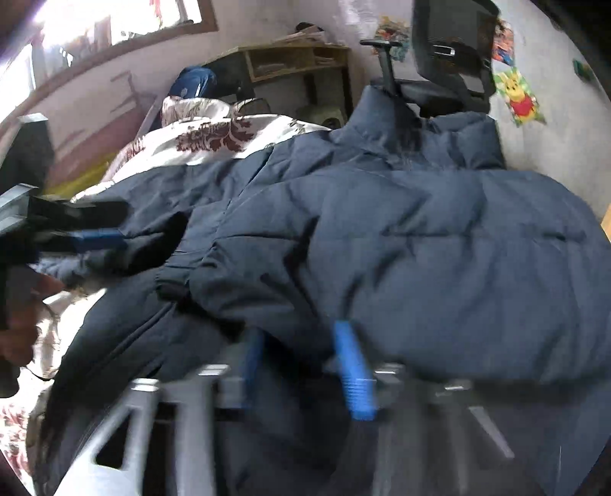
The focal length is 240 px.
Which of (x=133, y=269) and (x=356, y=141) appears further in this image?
(x=356, y=141)

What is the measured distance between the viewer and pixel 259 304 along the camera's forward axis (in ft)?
0.403

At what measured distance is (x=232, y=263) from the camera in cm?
13.1

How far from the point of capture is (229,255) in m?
0.135

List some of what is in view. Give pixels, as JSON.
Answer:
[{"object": "black office chair", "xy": [451, 61]}, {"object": "wooden desk shelf", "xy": [290, 61]}]

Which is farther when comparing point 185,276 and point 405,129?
point 405,129

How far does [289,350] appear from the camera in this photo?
0.397 feet

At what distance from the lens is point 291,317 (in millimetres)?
125

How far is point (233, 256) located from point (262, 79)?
2.808 feet

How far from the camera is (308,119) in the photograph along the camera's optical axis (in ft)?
4.044

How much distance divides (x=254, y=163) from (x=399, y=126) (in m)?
0.199

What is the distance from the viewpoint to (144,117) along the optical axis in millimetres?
628

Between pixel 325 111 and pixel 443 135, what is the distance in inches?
49.36

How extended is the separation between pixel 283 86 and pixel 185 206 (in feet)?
5.023

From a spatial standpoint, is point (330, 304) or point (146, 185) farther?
point (146, 185)

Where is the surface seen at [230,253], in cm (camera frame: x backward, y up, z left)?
(-13.5, 0.7, 4.2)

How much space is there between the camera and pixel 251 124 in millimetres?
386

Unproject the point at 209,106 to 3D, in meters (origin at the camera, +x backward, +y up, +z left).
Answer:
(-0.488, 0.426, 0.245)
